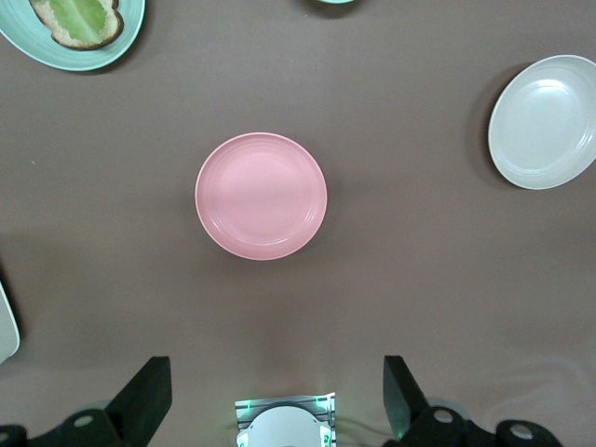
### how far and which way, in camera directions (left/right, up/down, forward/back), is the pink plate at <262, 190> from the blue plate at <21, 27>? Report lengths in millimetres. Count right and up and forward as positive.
296, -198, 104

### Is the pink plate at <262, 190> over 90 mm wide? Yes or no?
yes

